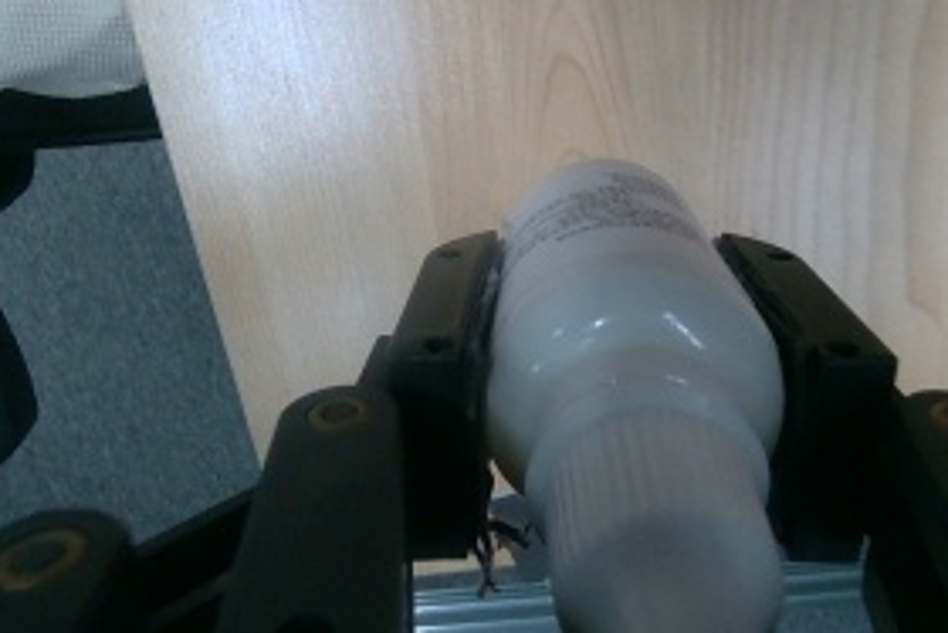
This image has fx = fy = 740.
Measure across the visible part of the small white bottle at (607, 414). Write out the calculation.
Physical size ≈ 3.1 cm
Edge pixels: (489, 414), (780, 414)
Size in pixels = 780 − 489 = 291 px
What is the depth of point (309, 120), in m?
0.23
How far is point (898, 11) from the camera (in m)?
0.23
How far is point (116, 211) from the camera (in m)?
0.84
